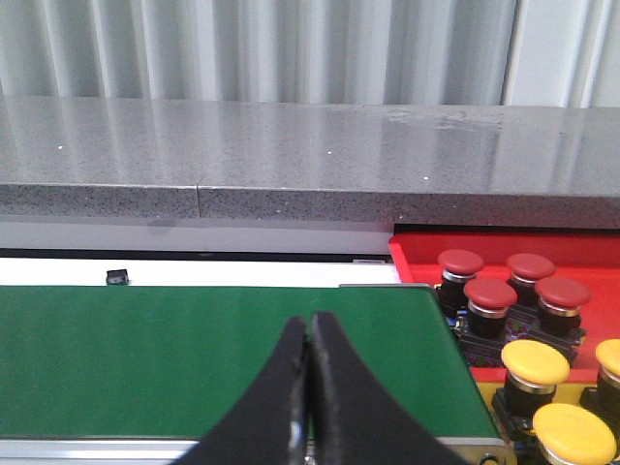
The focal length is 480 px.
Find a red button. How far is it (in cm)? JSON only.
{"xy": [459, 262], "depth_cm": 40.6}
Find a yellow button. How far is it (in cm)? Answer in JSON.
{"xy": [533, 360], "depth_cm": 28.9}
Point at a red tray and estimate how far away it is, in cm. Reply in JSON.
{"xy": [586, 259], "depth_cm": 54.4}
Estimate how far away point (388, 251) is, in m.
0.57
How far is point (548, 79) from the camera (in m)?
1.01
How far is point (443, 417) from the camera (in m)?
0.26
